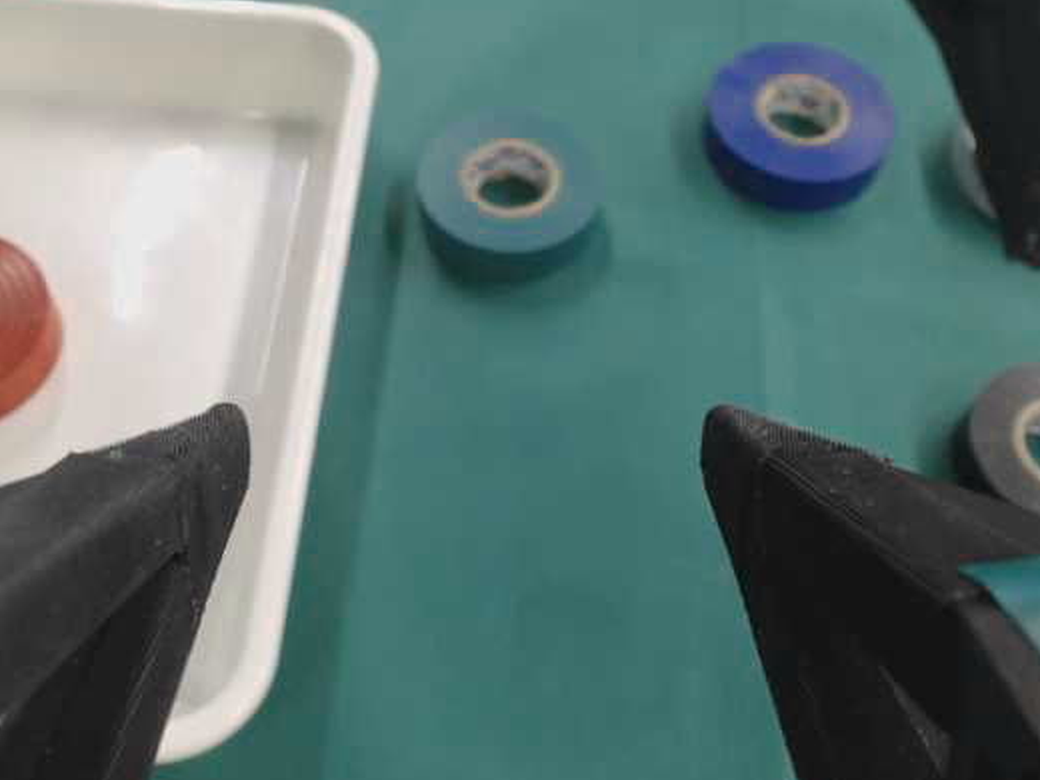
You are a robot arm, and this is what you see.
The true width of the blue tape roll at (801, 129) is 74 millimetres.
